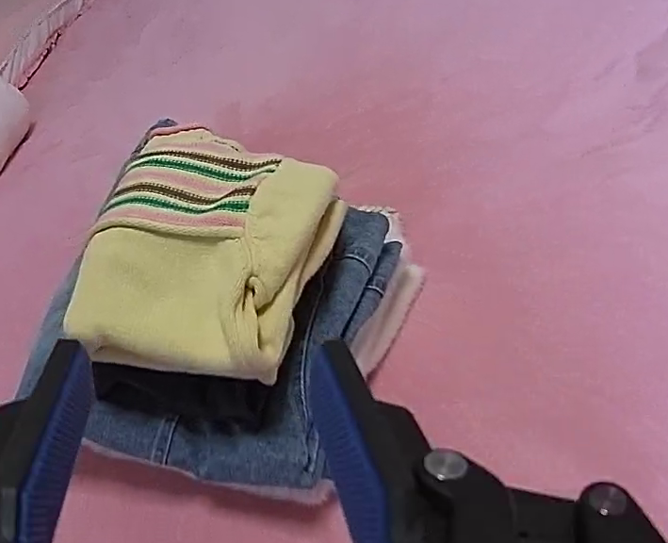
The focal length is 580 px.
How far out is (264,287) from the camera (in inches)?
13.66

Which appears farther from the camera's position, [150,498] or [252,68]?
[252,68]

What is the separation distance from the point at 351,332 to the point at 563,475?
0.20 meters

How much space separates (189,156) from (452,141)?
339 mm

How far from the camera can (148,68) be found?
0.98 metres

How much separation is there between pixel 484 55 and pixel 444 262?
0.35 m

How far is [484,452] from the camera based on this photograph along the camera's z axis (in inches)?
16.53

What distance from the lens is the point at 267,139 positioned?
29.06 inches

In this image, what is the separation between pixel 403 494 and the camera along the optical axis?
0.09m

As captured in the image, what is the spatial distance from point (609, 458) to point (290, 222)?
29.7cm

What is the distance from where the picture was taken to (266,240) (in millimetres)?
363

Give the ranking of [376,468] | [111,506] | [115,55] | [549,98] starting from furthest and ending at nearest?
1. [115,55]
2. [549,98]
3. [111,506]
4. [376,468]

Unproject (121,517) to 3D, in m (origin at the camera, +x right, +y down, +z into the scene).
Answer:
(-0.172, 0.219, 0.445)

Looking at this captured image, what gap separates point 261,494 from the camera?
1.430 ft

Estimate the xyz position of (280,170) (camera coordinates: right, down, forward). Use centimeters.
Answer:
(-3.8, -7.2, 40.6)

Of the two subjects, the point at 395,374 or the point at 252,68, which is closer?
the point at 395,374

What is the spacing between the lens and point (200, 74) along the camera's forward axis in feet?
2.99
